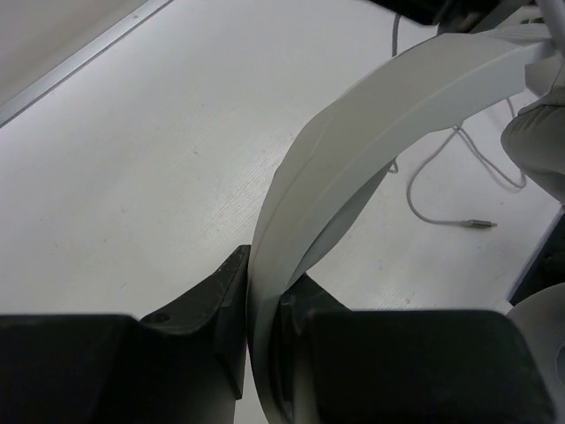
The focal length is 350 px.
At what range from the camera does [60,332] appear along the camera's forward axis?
0.03m

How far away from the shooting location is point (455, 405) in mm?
30

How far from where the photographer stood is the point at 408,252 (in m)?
0.52

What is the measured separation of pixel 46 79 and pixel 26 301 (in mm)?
309

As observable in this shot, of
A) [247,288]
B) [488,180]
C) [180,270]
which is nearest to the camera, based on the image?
[247,288]

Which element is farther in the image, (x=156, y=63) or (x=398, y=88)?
(x=156, y=63)

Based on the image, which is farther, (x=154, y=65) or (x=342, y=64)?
(x=342, y=64)

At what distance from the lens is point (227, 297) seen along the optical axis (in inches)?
3.51

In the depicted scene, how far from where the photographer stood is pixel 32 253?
0.43m

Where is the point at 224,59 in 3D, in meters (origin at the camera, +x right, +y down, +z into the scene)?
(-0.094, -0.246, 0.538)

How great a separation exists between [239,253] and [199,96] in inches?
17.56

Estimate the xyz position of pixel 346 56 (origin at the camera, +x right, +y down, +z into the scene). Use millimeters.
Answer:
(104, -268, 576)

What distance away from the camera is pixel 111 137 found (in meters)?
0.48

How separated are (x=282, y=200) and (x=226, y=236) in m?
0.39

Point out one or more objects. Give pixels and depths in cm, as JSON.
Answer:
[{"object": "plug", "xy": [480, 225], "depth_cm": 54.6}]

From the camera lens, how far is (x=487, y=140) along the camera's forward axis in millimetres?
587

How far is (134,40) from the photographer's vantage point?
0.52 metres

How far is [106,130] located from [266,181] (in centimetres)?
23.6
